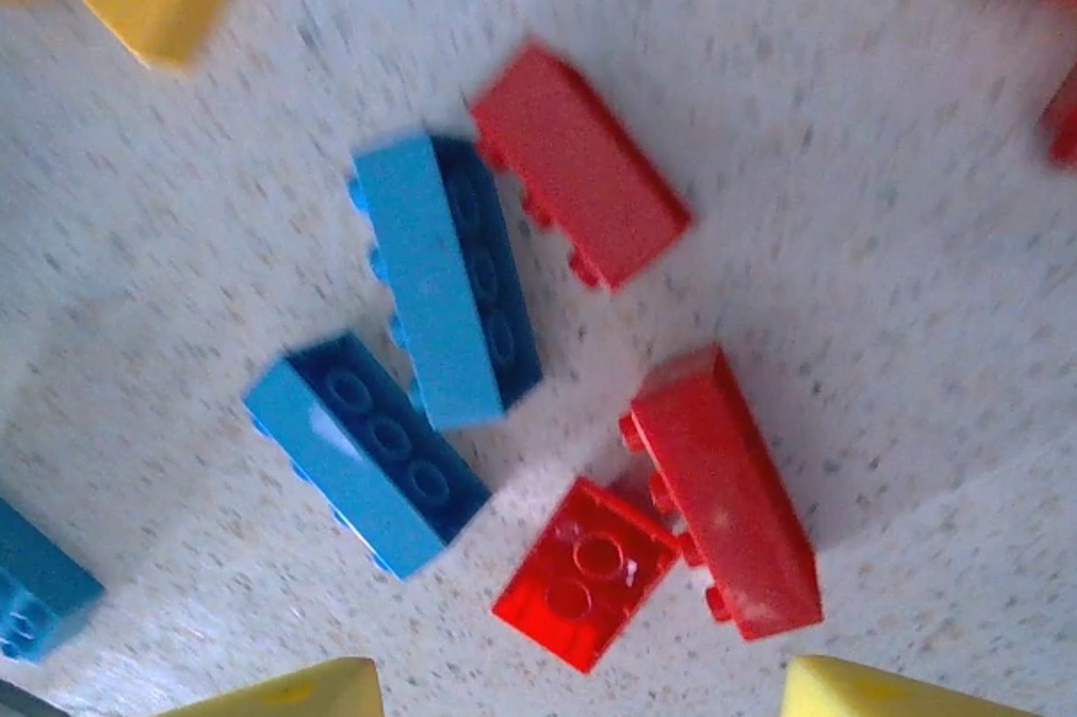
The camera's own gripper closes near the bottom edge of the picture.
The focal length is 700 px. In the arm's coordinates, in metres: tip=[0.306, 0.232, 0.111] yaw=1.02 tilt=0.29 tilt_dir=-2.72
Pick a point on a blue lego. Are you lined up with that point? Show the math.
Blue lego: at (423, 187)
Going straight down, the gripper lands at: (653, 494)
Gap right in the picture: about -0.049 m
Gap up in the picture: about 0.068 m
Picture right, in the arm's axes = (cos(yaw), sin(yaw)) = (cos(1.02), sin(1.02)) = (0.523, 0.852)
Picture up, in the arm's axes = (-sin(yaw), cos(yaw)) = (-0.852, 0.523)
Move = gap right * picture right + gap up * picture up = -0.049 * (0.523, 0.852) + 0.068 * (-0.852, 0.523) = (-0.084, -0.006) m
Goal = tip + move = (0.306, 0.232) + (-0.084, -0.006) = (0.222, 0.226) m
Distance to move = sqrt((-0.084)^2 + (-0.006)^2) = 0.084 m
Lined up (within 0.02 m)? 0.084 >= 0.02, so no
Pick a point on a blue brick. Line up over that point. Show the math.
Blue brick: at (48, 593)
Going straight down, the gripper lands at: (653, 494)
Gap right in the picture: about -0.216 m
Gap up in the picture: about -0.063 m
Picture right, in the arm's axes = (cos(yaw), sin(yaw)) = (cos(1.02), sin(1.02)) = (0.523, 0.852)
Picture up, in the arm's axes = (-sin(yaw), cos(yaw)) = (-0.852, 0.523)
Move = gap right * picture right + gap up * picture up = -0.216 * (0.523, 0.852) + (-0.063) * (-0.852, 0.523) = (-0.059, -0.217) m
Goal = tip + move = (0.306, 0.232) + (-0.059, -0.217) = (0.247, 0.015) m
Distance to move = sqrt((-0.059)^2 + (-0.217)^2) = 0.225 m
Already lined up (within 0.02 m)? 0.225 >= 0.02, so no
